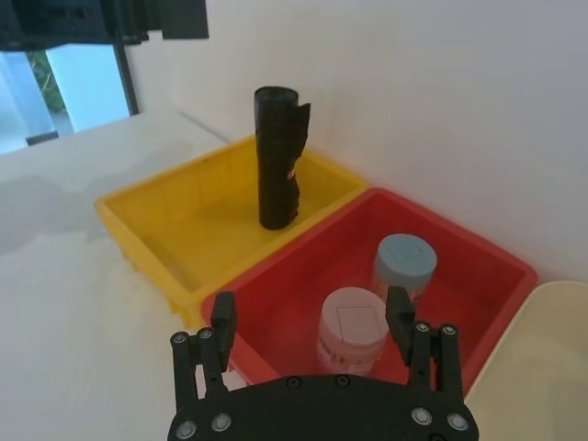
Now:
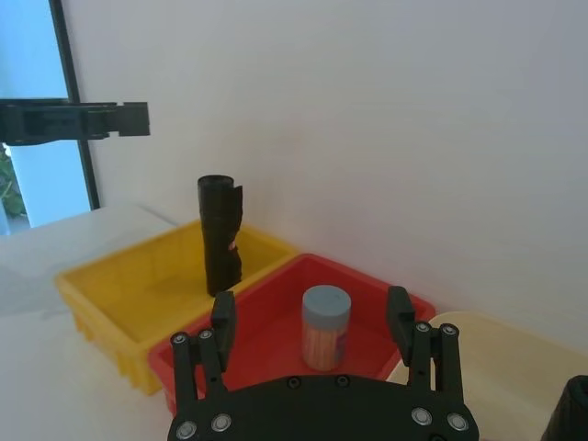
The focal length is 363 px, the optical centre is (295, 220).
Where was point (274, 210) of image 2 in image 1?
[339, 131]
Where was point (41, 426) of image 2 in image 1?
[94, 359]
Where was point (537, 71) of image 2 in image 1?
out of view
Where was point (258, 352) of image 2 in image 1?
[318, 299]
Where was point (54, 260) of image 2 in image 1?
[95, 174]
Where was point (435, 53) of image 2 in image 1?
out of view
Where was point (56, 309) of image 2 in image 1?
[100, 230]
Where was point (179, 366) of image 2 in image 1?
on the gripper
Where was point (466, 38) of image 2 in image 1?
out of view
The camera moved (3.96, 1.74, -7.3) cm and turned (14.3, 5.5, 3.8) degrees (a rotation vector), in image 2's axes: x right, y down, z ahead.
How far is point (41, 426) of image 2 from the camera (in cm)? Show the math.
Match in image 1: (94, 359)
Lens distortion: small
With the camera's turn undone = (94, 359) rotated by (-14.3, -5.5, -3.8) degrees = (24, 510)
Parallax in y = 510 - 426 = 84 px
Pixels from centre = 510 - 220 = 290 px
Depth = (focal length * move down - pixels from centre * move ahead) / parallax = (363 * 1.74 - 290 * (-7.3)) / 84 = (631.62 - (-2117)) / 84 = 2748.62 / 84 = 32.7 cm
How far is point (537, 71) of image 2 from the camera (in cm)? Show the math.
Match in image 1: out of view, so can't triangulate
Depth by eye ~ 29.0 cm
